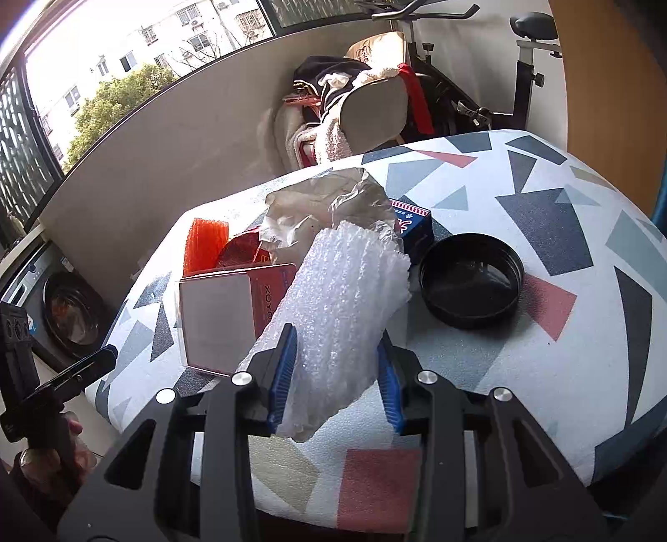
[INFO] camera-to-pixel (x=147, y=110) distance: 769 mm
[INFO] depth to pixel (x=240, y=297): 209 mm
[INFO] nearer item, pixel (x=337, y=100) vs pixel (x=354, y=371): pixel (x=354, y=371)
